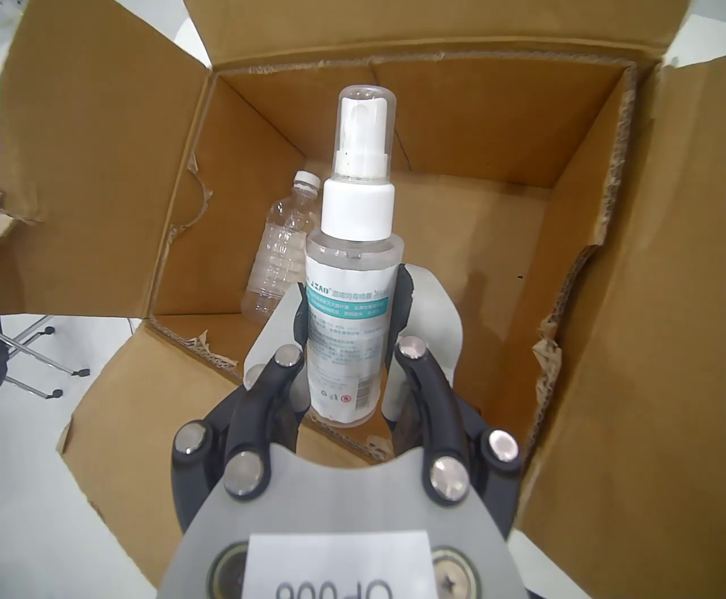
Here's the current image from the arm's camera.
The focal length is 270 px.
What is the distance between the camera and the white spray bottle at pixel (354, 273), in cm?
10.0cm
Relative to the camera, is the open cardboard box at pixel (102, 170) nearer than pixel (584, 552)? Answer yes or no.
No
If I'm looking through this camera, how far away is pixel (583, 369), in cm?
11.1cm
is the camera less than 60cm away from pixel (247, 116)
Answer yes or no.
Yes
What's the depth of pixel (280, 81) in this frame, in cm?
20.9cm
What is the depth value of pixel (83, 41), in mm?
150mm
